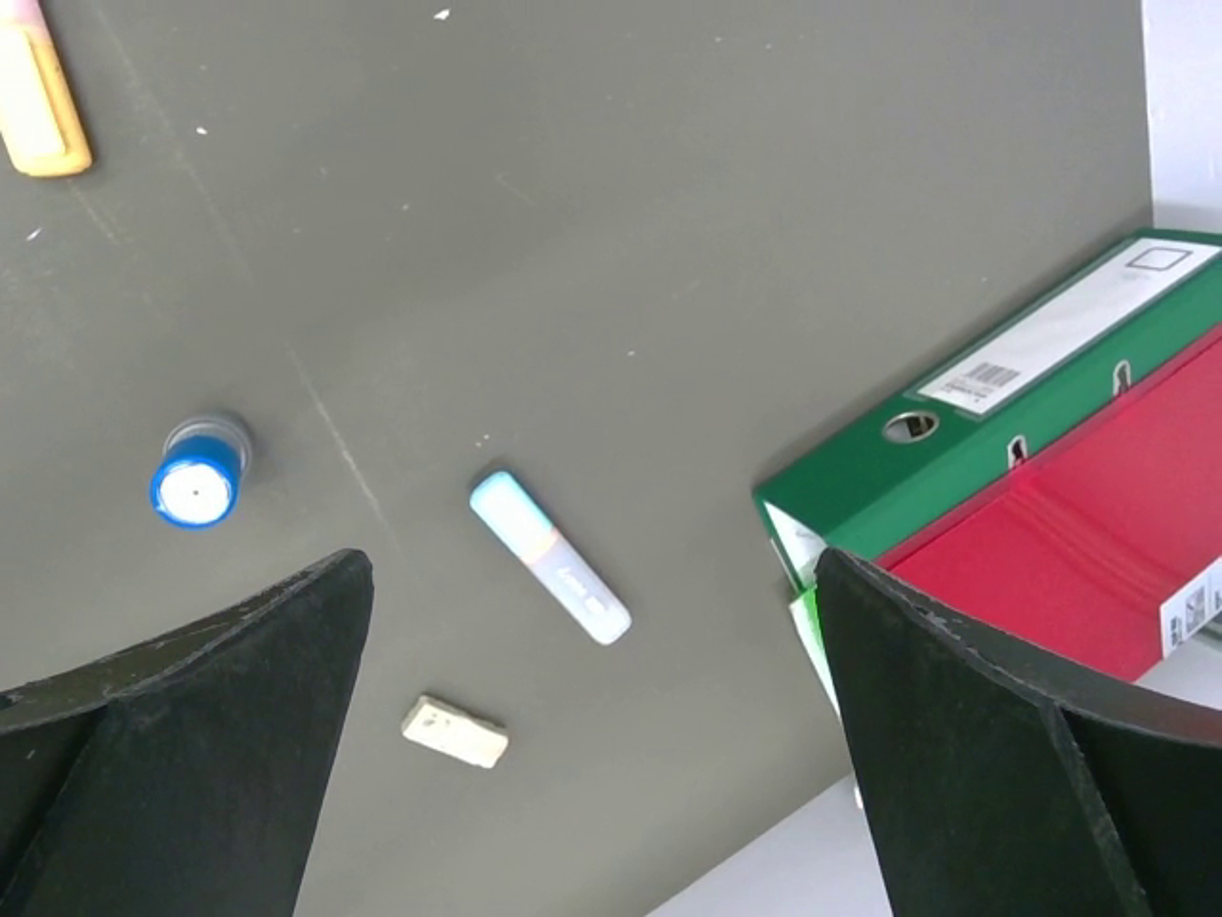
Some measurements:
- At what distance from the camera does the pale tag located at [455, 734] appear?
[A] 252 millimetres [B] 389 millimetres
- [B] 389 millimetres
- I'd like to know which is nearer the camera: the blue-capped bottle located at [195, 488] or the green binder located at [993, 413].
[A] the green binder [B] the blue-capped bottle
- [B] the blue-capped bottle
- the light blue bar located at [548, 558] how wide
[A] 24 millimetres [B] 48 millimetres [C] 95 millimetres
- [A] 24 millimetres
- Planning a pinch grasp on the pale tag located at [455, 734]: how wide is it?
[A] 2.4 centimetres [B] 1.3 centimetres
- [A] 2.4 centimetres
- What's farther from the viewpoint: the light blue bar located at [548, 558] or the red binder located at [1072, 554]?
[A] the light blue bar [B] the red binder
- [B] the red binder
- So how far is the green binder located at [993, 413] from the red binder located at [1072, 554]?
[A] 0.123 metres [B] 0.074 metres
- [A] 0.123 metres
